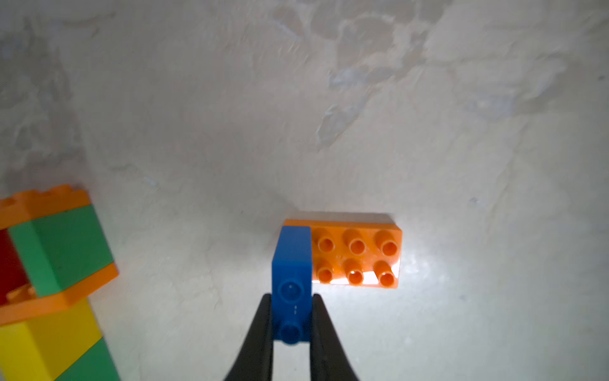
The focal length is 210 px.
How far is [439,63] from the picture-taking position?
0.101 meters

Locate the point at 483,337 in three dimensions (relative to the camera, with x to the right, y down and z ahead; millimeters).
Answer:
(107, 80, 120)

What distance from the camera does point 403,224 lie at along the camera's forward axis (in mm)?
114

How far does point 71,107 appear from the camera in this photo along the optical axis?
4.88 inches

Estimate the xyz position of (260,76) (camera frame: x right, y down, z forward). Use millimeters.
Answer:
(-18, -52, 110)

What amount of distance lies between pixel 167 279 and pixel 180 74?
0.116 meters

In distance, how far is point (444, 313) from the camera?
0.393ft

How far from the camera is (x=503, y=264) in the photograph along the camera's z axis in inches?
4.42

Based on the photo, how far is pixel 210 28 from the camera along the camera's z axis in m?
0.109

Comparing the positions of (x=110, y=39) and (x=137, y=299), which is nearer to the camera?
(x=110, y=39)

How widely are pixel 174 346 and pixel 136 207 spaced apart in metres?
0.092

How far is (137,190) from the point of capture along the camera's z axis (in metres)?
0.128

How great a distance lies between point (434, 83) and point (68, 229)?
205mm

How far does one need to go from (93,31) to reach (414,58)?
16.9 cm

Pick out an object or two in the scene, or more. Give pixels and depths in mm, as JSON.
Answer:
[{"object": "blue brick", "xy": [292, 264], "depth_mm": 85}, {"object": "orange brick", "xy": [357, 261], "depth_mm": 115}]

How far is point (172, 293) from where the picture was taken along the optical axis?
0.137 m

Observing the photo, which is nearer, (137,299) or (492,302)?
(492,302)
